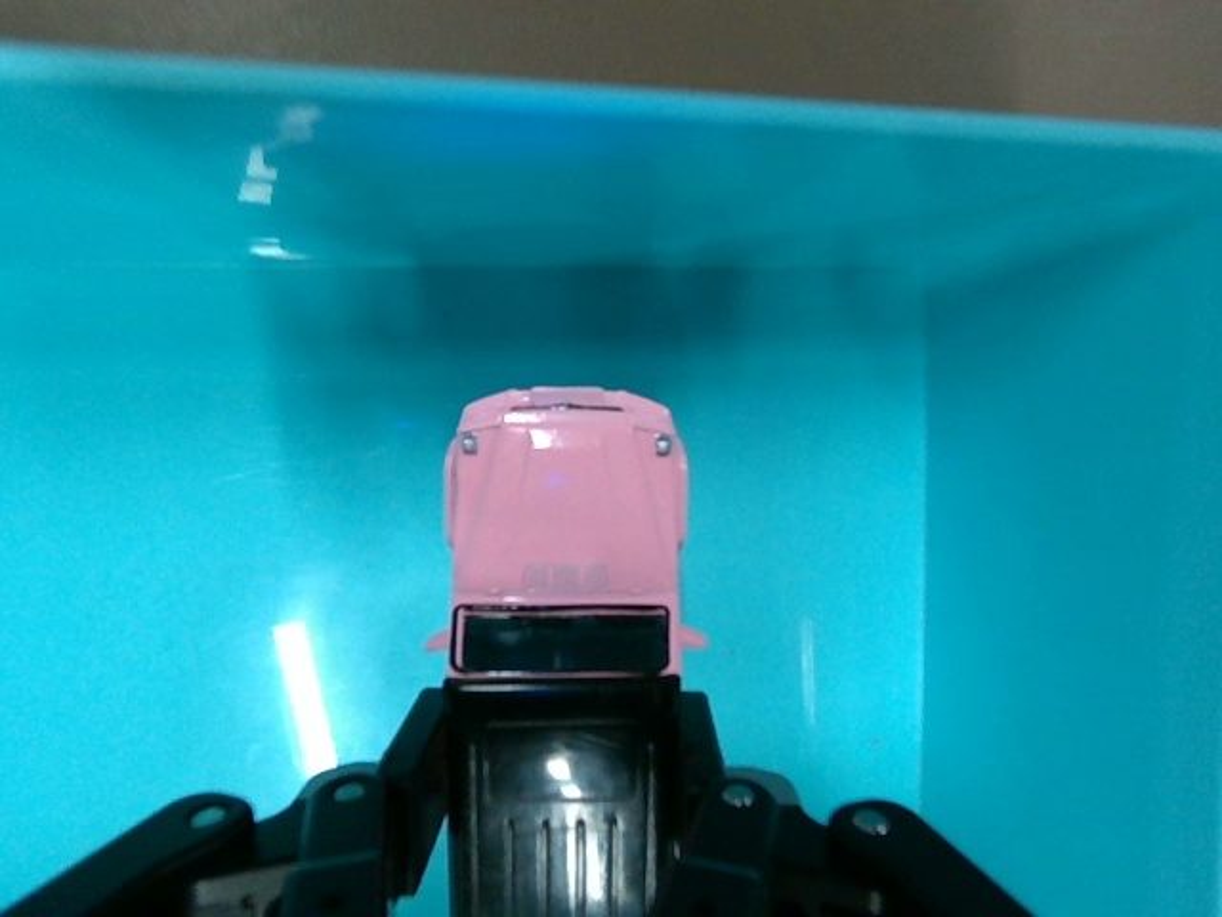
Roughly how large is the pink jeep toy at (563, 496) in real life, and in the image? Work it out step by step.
Physical size ≈ 6.2 cm
Endpoints: (562, 388), (567, 676)
Size in the image = √((567 - 562)² + (676 - 388)²) = 288 px
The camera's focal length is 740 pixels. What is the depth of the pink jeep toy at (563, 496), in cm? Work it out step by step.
Distance from the camera = focal length · physical size / size in the image = 740 · 6.2 / 288 = 15.9 cm
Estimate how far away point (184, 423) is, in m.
0.195
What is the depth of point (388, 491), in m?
0.209
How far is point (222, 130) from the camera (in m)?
0.121
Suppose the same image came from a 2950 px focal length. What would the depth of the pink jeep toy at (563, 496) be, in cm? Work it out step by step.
Distance from the camera = focal length · physical size / size in the image = 2950 · 6.2 / 288 = 63.5 cm
